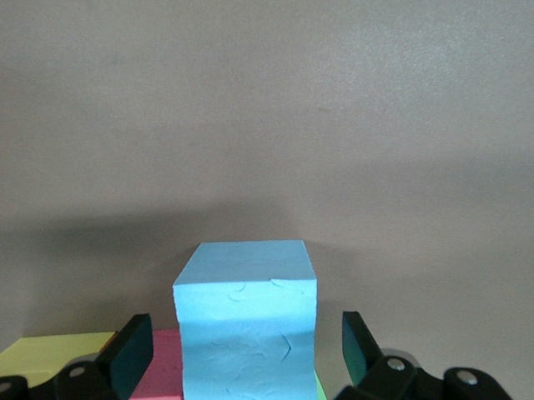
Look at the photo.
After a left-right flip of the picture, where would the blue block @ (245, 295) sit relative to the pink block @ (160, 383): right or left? left
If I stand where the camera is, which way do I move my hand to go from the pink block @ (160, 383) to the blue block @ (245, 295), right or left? right
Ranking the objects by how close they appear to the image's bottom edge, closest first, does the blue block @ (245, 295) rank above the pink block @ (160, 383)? no
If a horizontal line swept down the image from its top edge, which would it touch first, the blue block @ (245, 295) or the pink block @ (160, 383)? the blue block
